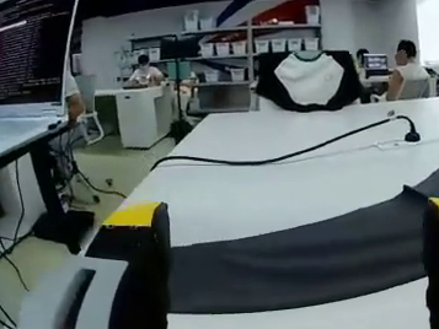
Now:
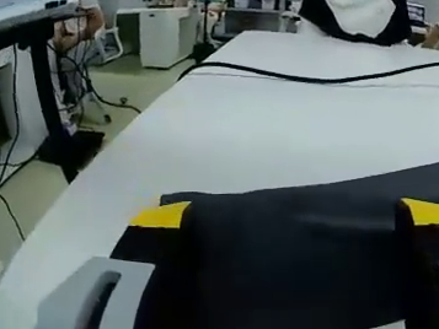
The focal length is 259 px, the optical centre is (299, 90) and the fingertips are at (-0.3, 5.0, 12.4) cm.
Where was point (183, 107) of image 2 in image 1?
[157, 195]
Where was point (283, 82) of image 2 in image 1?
[233, 168]
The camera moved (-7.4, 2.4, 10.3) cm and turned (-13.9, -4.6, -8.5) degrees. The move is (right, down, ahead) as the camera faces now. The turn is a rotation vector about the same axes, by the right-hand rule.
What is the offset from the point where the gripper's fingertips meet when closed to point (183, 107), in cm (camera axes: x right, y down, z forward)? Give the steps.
In image 1: (157, 195)
Lens distortion: too large to triangulate
Estimated depth ≈ 24.9 cm
Right of the camera ≈ -11.9 cm
Down from the camera ≈ 1.8 cm
Offset = (right, down, depth) - fingertips = (-11.9, 1.8, 24.9) - (-0.3, 5.0, 12.4) = (-11.6, -3.2, 12.5) cm
Is that point where the fingertips would close? no
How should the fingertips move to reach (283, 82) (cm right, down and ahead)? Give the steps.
In image 1: (233, 168)
Lens distortion: too large to triangulate
Estimated depth ≈ 35.6 cm
Right of the camera = (x - centre x) · depth / focal length = (283 - 299) · 35.6 / 259 = -2.2 cm
Down from the camera = (y - centre y) · depth / focal length = (82 - 90) · 35.6 / 259 = -1.1 cm
Offset = (right, down, depth) - fingertips = (-2.2, -1.1, 35.6) - (-0.3, 5.0, 12.4) = (-1.9, -6.1, 23.2) cm
Is that point where the fingertips would close? no
